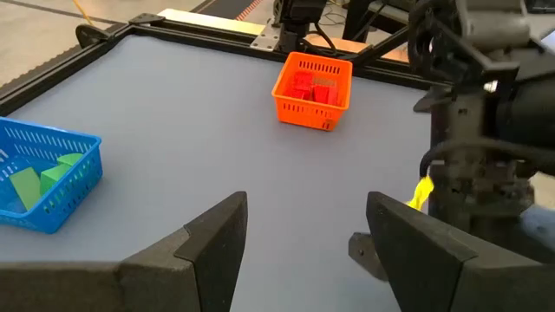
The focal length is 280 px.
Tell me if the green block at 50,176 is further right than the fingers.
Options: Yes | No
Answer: No
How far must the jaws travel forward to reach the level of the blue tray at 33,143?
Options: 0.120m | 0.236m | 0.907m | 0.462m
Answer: 0.236m
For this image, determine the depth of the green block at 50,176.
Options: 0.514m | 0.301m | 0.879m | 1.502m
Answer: 0.301m
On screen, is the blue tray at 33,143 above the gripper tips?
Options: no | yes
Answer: yes
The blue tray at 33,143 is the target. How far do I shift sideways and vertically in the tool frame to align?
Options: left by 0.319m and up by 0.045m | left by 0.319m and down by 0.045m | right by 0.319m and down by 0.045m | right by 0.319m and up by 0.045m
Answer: left by 0.319m and down by 0.045m
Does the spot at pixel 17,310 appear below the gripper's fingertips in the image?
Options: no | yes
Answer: yes
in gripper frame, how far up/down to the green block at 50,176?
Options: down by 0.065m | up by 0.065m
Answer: down by 0.065m
